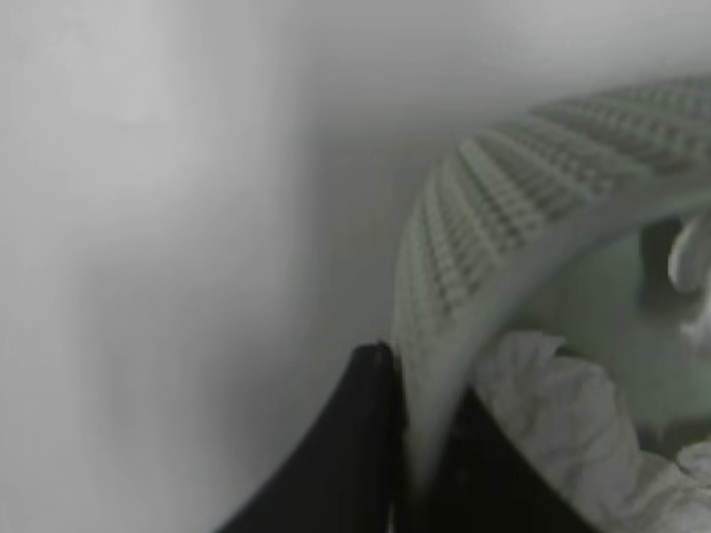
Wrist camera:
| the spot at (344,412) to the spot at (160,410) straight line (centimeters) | 11 |
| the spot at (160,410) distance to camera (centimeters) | 20 |
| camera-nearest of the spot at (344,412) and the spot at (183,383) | spot at (344,412) |
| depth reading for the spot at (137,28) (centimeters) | 17 |
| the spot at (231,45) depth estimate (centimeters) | 17 |
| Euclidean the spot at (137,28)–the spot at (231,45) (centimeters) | 2 |
